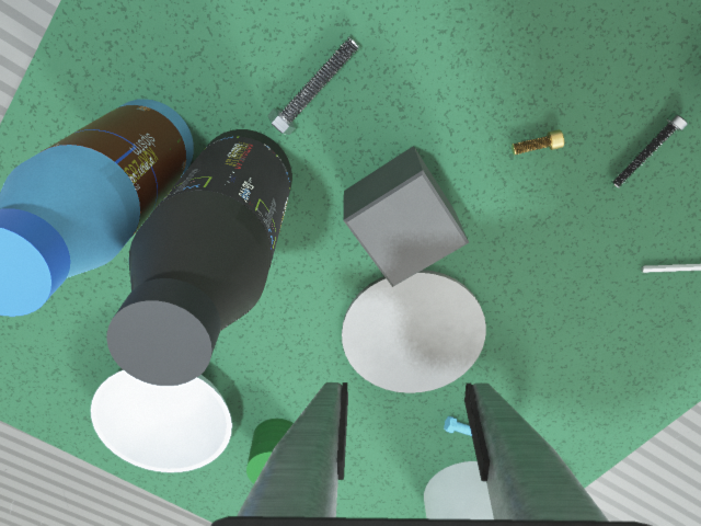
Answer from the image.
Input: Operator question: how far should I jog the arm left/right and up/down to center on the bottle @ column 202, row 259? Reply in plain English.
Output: Just 6.5 centimetres to the left and 2.9 centimetres up.
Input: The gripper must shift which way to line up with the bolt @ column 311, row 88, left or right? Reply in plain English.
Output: Left, I think.
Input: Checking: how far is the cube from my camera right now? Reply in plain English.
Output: Depth: 26.7 centimetres.
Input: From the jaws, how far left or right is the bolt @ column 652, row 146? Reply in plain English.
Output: Best guess: 13.2 centimetres to the right.
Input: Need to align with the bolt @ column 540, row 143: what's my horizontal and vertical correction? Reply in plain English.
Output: Jog 7.5 centimetres to the right and 3.2 centimetres up.
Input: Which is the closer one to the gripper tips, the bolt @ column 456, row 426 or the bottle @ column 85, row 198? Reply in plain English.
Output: I'd say the bottle.
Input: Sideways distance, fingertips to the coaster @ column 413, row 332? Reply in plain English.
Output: My estimate is 1.6 centimetres to the right.
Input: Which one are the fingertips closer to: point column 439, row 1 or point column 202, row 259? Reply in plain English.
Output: Point column 202, row 259 — that one's closer.
